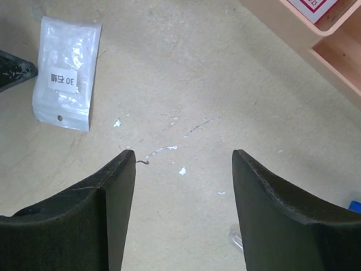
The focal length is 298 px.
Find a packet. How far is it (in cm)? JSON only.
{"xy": [65, 72], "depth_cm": 26.8}
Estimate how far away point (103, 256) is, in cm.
9.1
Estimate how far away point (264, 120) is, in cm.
23.1
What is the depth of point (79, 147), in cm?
27.6
